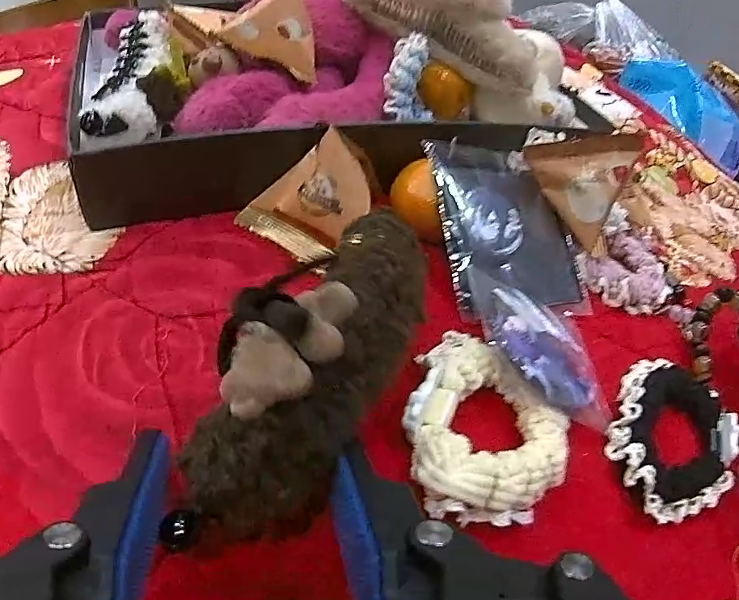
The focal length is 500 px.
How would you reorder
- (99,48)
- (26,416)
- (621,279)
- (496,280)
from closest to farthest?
(26,416)
(496,280)
(621,279)
(99,48)

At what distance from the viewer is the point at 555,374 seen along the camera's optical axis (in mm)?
154

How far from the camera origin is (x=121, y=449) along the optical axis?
12.2cm

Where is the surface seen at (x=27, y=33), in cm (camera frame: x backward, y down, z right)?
(-32.1, -25.0, -29.1)

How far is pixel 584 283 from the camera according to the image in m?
0.22

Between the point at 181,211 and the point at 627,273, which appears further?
the point at 627,273

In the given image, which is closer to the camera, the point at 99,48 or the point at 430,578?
the point at 430,578

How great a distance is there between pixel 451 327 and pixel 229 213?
0.10 metres

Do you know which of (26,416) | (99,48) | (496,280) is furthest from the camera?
(99,48)

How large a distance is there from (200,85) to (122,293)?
0.11 meters

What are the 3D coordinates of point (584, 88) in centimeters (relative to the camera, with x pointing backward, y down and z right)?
(-38.8, -18.3, 20.2)

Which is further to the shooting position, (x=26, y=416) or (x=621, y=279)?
(x=621, y=279)

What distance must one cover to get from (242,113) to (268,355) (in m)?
0.13

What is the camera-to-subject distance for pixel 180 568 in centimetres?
10.5

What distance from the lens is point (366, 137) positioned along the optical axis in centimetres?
20.1

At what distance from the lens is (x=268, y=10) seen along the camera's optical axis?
0.666 feet

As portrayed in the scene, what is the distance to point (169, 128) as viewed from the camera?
0.20 meters

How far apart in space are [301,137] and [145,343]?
0.326 ft

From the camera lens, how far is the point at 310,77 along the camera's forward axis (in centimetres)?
21.5

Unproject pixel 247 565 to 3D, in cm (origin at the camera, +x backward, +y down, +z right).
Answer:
(-11.0, 6.7, -2.8)

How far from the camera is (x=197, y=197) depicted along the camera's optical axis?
188mm

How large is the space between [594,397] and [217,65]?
208 millimetres

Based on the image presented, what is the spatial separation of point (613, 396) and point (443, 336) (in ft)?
0.25
